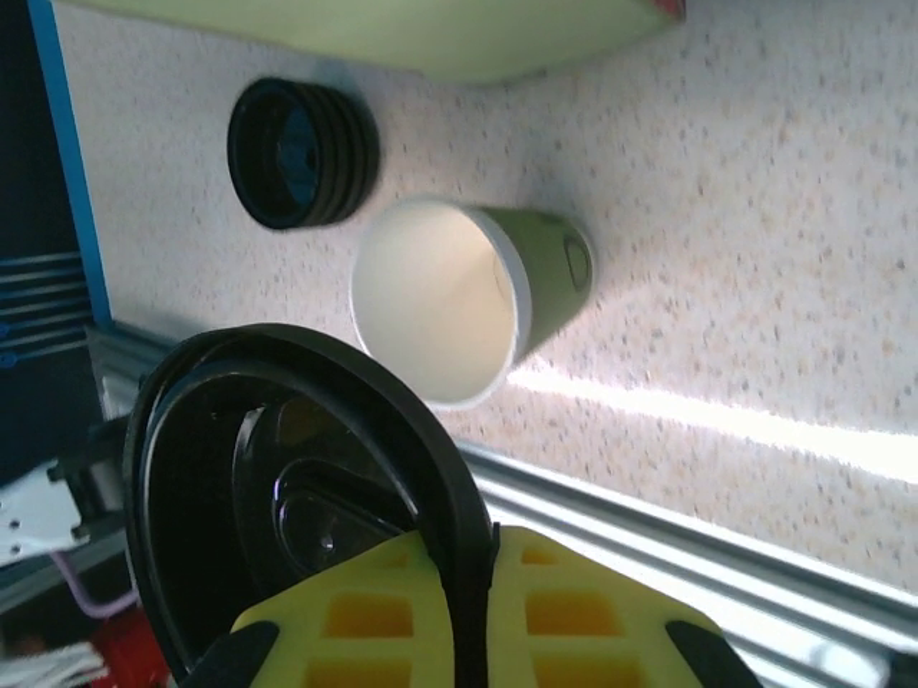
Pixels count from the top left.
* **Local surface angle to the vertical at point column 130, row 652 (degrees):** 33
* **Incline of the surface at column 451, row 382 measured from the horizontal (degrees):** 70
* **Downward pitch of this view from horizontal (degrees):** 51
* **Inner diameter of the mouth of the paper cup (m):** 0.080
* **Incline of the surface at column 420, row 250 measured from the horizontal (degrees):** 86
